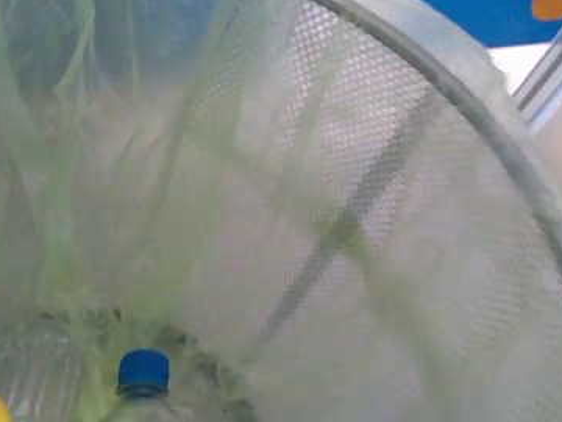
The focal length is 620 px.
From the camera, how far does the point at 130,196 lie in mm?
306

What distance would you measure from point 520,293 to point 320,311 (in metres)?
0.13

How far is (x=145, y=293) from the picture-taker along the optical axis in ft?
1.24

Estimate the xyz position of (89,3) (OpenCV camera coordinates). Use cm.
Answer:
(-7.1, -7.7, 23.0)

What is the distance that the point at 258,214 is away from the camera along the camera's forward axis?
303 mm

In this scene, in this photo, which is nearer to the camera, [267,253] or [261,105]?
[261,105]

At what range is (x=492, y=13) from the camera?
537 millimetres

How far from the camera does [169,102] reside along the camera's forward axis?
0.27 metres

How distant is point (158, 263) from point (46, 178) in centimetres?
9.0

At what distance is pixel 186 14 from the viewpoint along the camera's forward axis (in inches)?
9.49

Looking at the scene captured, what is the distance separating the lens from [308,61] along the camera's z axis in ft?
0.81

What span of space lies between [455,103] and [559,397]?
11.0 centimetres

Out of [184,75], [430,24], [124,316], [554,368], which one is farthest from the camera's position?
[124,316]

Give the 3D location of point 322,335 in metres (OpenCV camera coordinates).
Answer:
(0.021, 0.062, 0.311)

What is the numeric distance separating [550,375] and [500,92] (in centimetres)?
10.2

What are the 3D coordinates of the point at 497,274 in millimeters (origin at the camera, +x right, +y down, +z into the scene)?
(74, 22, 208)

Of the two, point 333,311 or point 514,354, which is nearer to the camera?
point 514,354

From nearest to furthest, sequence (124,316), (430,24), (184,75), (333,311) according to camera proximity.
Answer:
1. (430,24)
2. (184,75)
3. (333,311)
4. (124,316)

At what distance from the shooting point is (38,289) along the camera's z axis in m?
0.34

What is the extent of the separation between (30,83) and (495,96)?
0.582ft

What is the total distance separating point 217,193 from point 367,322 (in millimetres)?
96

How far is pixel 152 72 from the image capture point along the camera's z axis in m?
0.26
